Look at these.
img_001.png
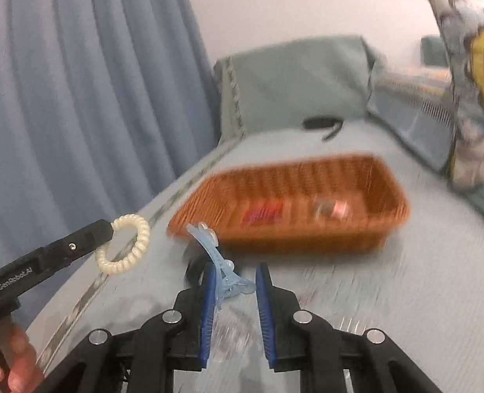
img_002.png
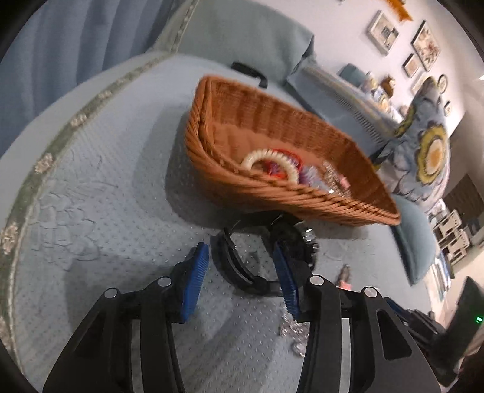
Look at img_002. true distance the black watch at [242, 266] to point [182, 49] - 1004 millimetres
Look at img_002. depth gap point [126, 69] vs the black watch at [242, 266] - 199 millimetres
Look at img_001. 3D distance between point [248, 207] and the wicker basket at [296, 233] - 180 millimetres
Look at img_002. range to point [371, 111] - 455 millimetres
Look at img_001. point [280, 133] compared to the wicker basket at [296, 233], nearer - the wicker basket at [296, 233]
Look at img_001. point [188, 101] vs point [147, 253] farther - point [188, 101]
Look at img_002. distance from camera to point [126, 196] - 128 millimetres
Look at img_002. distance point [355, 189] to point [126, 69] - 580 millimetres
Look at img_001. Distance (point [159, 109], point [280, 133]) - 522 millimetres
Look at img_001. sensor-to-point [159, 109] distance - 847 millimetres
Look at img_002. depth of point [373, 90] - 844 millimetres
